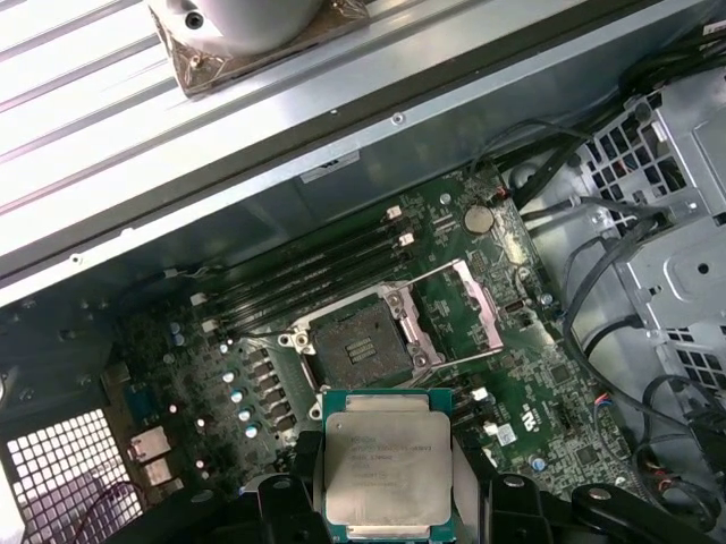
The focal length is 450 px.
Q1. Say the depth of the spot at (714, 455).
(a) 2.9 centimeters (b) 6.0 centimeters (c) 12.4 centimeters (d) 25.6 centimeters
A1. (d)

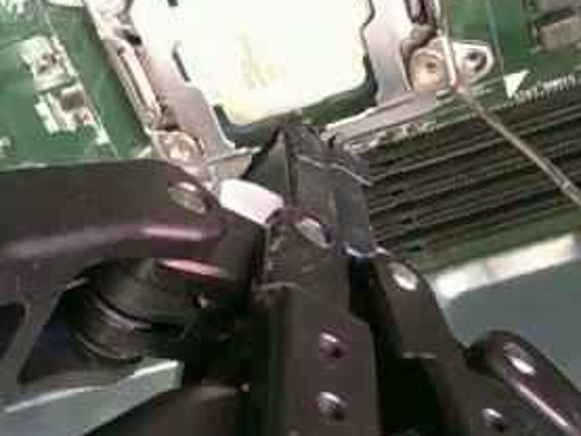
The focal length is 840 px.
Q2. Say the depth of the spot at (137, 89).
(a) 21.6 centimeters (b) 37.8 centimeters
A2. (a)

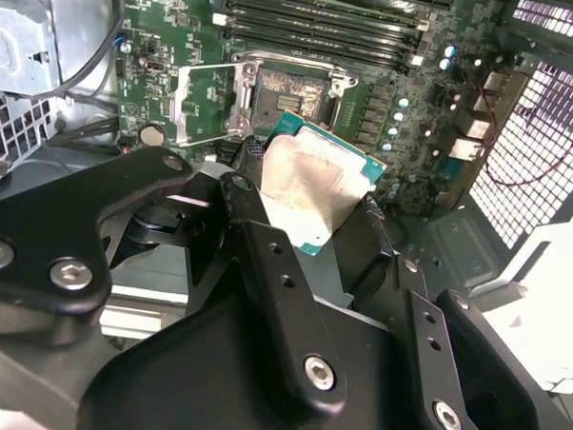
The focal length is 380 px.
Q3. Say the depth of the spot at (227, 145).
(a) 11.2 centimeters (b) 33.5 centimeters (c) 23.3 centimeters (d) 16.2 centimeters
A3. (b)

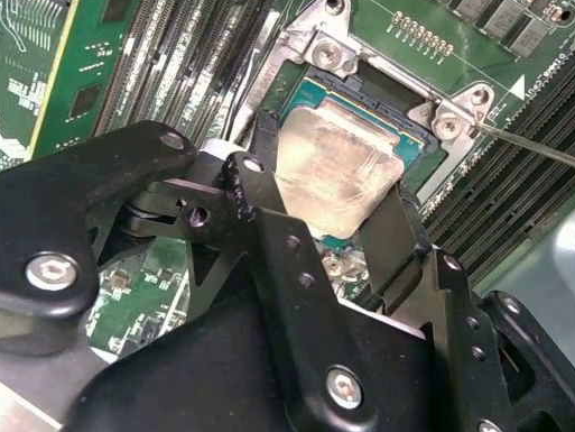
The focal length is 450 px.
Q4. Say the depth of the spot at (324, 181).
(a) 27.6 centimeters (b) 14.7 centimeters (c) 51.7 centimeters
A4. (b)

